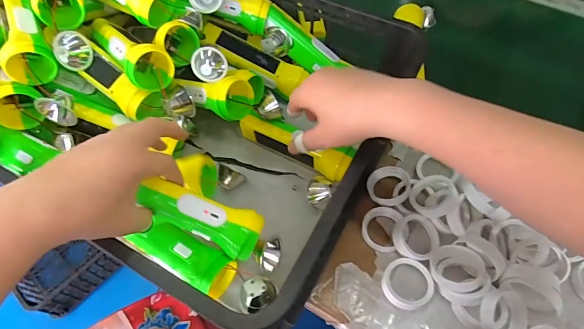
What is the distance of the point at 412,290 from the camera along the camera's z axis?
1.284 feet

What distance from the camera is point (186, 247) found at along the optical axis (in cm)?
36.7

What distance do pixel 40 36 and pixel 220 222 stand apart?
28.1 cm

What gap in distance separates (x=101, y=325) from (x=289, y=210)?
0.406m

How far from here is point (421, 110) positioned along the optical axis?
258 mm

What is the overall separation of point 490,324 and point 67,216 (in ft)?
1.255

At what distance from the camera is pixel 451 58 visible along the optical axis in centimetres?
77.9

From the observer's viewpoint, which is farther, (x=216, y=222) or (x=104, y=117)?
(x=104, y=117)

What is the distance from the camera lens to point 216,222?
0.335 metres

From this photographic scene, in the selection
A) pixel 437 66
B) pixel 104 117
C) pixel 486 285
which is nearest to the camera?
pixel 486 285

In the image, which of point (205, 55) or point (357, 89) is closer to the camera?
point (357, 89)

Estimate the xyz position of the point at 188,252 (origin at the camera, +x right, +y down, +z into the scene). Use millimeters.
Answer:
(-109, 92, 365)

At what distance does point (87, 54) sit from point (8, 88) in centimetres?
8.4

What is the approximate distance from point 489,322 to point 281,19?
16.62 inches

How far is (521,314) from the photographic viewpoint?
0.364 meters

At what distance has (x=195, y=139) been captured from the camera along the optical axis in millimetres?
476

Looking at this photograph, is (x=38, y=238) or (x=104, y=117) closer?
(x=38, y=238)

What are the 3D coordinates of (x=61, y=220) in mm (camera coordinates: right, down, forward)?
(-153, 37, 232)

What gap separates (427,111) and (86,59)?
1.208 ft

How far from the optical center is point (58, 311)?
1.005 metres

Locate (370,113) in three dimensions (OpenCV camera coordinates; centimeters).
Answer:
(6.3, -4.1, 27.8)

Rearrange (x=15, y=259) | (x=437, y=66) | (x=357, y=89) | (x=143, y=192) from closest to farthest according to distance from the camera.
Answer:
(x=15, y=259), (x=357, y=89), (x=143, y=192), (x=437, y=66)

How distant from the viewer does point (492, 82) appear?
0.729 meters
